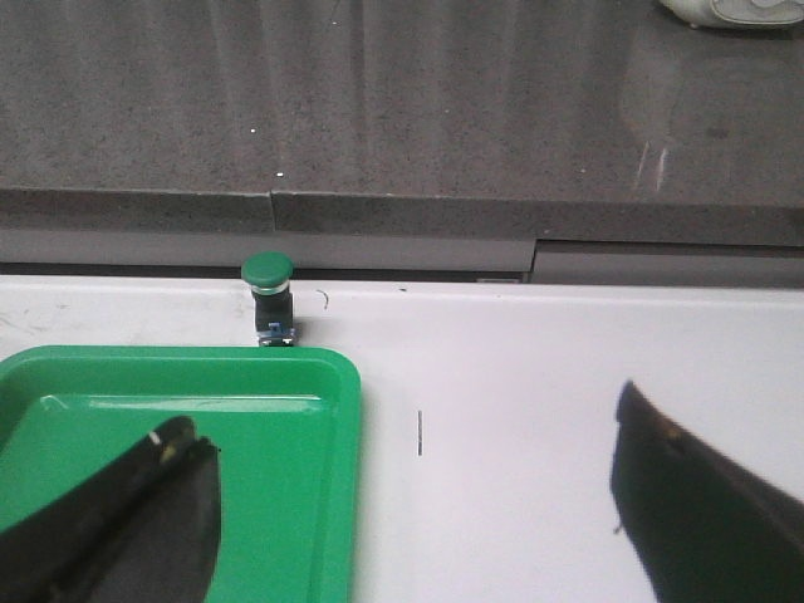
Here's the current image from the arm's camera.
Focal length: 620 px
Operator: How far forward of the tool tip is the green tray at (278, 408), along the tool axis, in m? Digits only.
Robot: 0.292
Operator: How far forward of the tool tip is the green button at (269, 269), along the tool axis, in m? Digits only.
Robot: 0.334
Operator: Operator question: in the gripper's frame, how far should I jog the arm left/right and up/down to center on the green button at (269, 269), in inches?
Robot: left: 4.0 and down: 3.0
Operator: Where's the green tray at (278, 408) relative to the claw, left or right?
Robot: left
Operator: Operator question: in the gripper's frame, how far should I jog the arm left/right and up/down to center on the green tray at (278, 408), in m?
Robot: left: 0.092 and down: 0.170
